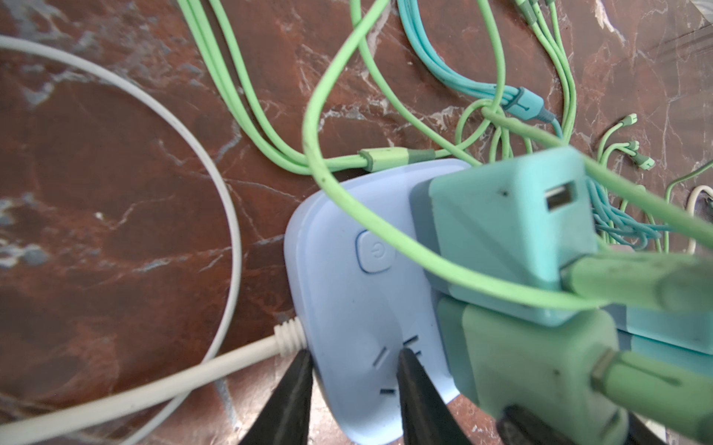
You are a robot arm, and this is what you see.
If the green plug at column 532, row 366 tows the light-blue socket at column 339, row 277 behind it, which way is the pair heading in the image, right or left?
right

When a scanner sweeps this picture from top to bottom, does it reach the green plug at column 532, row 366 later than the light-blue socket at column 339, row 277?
yes

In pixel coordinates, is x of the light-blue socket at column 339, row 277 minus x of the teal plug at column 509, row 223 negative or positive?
negative

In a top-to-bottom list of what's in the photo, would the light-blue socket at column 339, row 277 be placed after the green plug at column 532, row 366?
no

